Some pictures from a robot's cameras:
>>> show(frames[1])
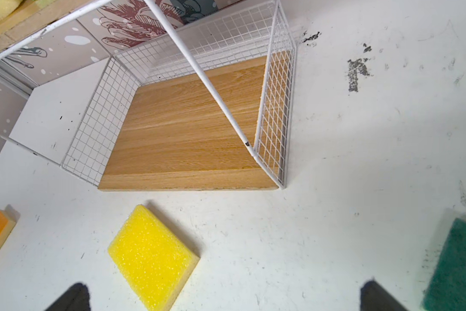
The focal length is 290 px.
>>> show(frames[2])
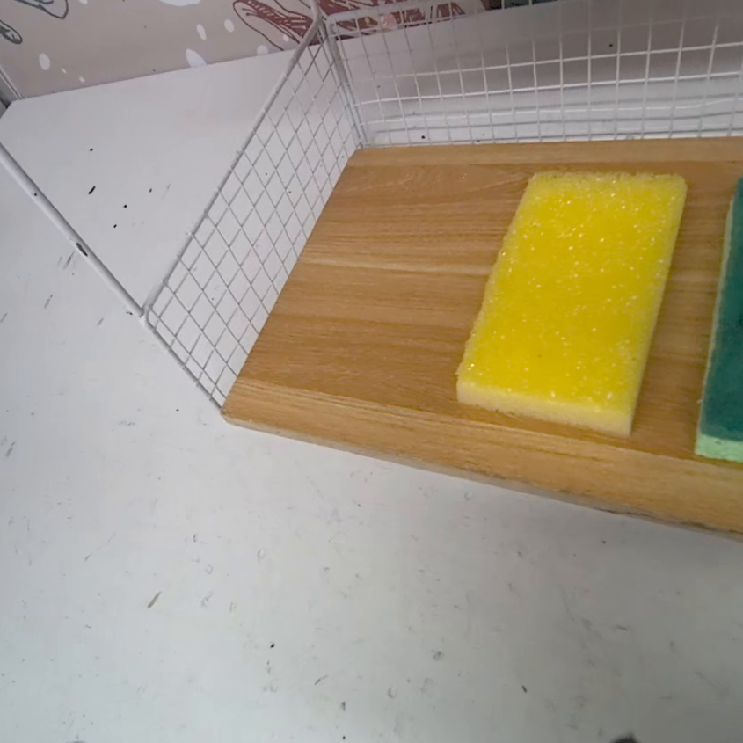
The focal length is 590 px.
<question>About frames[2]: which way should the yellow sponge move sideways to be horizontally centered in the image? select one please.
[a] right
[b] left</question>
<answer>b</answer>
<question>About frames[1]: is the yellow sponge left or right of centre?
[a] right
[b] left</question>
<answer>b</answer>
